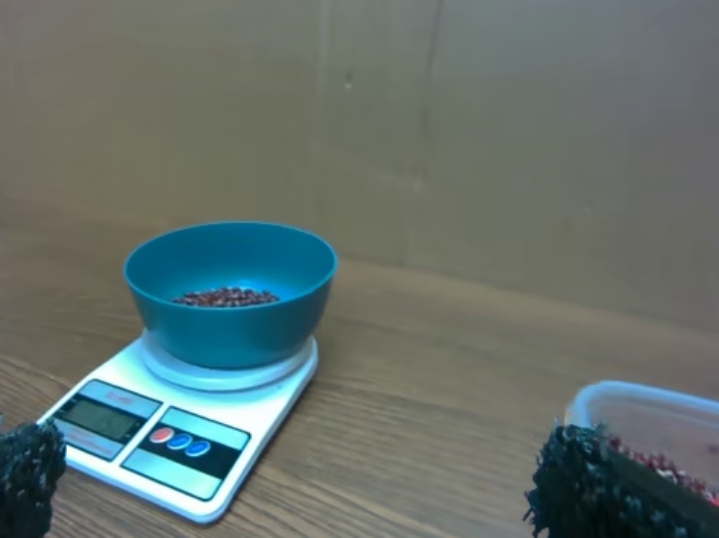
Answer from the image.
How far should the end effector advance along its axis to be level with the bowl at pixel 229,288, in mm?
Around 345 mm to go.
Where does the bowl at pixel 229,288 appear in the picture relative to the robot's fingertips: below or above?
In the picture, the bowl at pixel 229,288 is above the robot's fingertips.
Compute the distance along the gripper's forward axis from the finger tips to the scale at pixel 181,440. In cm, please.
I'd say 18.0 cm.
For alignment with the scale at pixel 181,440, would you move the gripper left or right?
Hmm, left.
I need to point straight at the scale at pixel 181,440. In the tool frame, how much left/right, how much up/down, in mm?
Move the gripper 84 mm left and 169 mm down.
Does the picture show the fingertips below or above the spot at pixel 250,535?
In the picture, the fingertips are above the spot at pixel 250,535.
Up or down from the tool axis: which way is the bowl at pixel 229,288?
To aim directly at the bowl at pixel 229,288, the end effector must shift, in its own frame, down.
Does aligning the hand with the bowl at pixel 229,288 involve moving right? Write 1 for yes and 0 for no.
0
